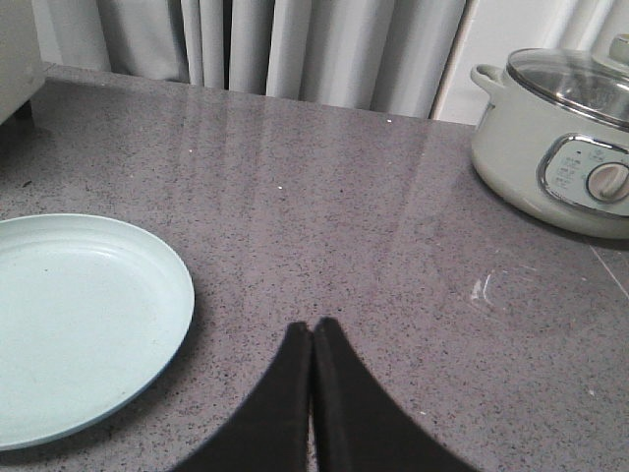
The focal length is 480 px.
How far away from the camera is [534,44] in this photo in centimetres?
68.9

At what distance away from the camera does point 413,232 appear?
19.55 inches

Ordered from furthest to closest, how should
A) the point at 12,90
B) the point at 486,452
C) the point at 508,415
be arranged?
the point at 12,90 → the point at 508,415 → the point at 486,452

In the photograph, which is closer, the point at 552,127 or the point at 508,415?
the point at 508,415

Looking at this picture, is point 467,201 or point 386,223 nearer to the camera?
point 386,223

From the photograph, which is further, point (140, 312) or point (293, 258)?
point (293, 258)

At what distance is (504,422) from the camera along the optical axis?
0.334 m

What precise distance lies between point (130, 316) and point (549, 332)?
0.339 metres

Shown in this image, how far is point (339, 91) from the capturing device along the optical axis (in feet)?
2.419

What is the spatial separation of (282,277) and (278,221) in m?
0.080

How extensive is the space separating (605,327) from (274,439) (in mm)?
449

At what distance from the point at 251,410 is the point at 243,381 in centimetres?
26.2

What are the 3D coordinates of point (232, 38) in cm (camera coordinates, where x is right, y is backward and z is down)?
(-12.2, -68.3, -26.3)

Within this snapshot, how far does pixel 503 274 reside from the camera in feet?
1.528

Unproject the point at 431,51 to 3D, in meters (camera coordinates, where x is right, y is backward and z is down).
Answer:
(0.161, -0.687, -0.247)

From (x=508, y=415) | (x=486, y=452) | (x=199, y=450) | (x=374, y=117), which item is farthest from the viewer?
(x=374, y=117)

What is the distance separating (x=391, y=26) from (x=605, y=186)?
0.384 m

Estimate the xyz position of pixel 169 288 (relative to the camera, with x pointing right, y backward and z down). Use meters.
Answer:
(-0.113, -0.365, 0.048)

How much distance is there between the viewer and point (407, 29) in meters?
0.703

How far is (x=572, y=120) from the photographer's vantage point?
0.471 meters

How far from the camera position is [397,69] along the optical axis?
0.736 meters

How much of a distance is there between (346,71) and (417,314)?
17.23 inches

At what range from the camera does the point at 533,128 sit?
1.647ft
